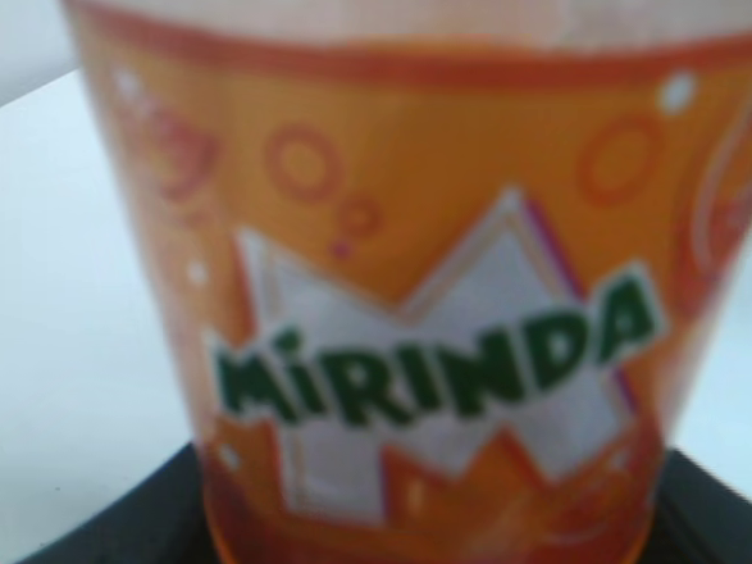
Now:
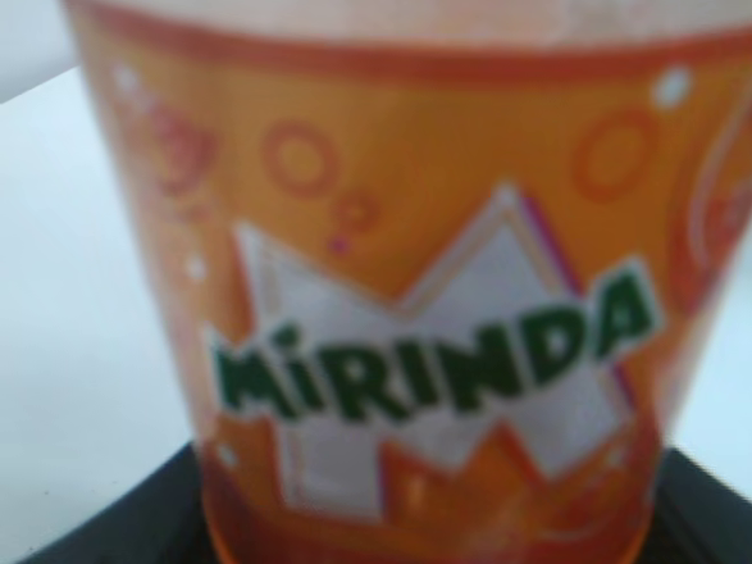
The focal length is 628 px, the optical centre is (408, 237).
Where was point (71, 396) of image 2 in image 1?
[81, 393]
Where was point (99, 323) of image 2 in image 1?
[109, 320]
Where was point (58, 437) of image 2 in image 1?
[68, 433]
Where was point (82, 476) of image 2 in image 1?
[92, 472]
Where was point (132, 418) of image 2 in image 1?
[142, 415]
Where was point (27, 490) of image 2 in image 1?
[37, 485]
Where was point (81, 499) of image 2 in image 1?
[90, 495]
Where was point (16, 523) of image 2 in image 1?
[25, 518]
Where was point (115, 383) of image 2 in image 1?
[125, 380]
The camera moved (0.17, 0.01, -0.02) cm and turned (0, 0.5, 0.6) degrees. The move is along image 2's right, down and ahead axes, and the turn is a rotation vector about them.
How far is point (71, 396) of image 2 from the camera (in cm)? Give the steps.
Same point in image 1: (81, 393)
Lens distortion: small
Without the rotation = (81, 393) rotated by (0, -0.5, -0.6) degrees = (76, 397)
Shift in x = 76 − 71 = 5 px, too small to triangulate
Depth ≈ 23.9 cm
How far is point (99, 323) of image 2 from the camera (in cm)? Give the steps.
Same point in image 1: (109, 320)
Lens distortion: small
Without the rotation = (109, 320) rotated by (0, -0.5, -0.6) degrees = (103, 324)
Shift in x = 103 − 99 = 4 px, too small to triangulate
Depth ≈ 27.0 cm
